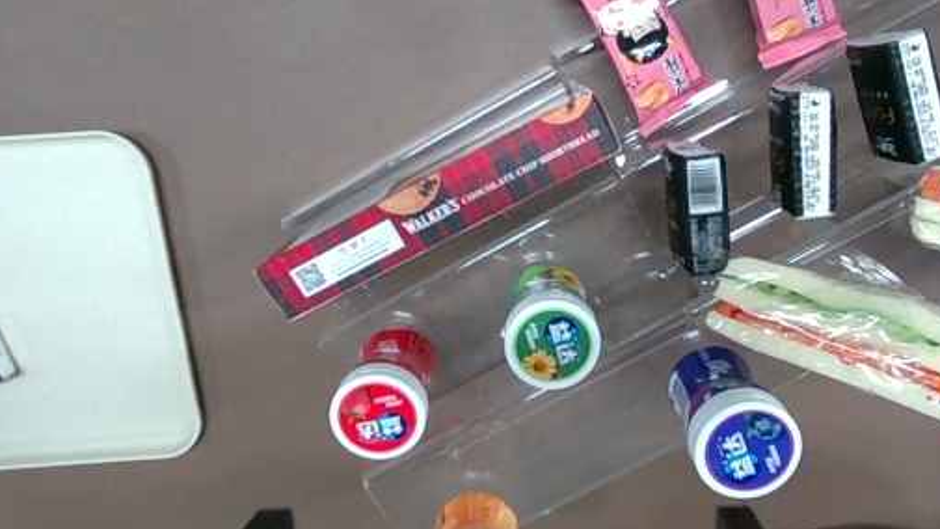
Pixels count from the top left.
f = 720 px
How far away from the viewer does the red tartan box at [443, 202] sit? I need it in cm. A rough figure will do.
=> approximately 44 cm
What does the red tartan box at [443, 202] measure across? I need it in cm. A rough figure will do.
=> approximately 4 cm
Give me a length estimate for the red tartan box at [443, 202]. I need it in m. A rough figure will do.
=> approximately 0.24 m
